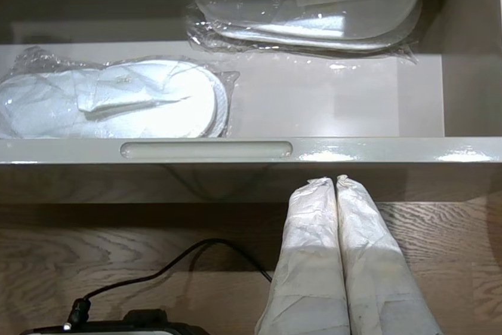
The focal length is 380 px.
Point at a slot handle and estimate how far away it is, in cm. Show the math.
Location: (206, 150)
Edges: (120, 151), (292, 149)
Size in the image = √((292 - 120)² + (151 - 149)²) = 172 px
Real size ≈ 12.5 cm
Depth = focal length · real size / size in the image = 380 · 12.5 / 172 = 27.6 cm
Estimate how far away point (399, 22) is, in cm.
45.1
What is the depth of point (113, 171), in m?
0.30
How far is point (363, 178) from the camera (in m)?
0.33
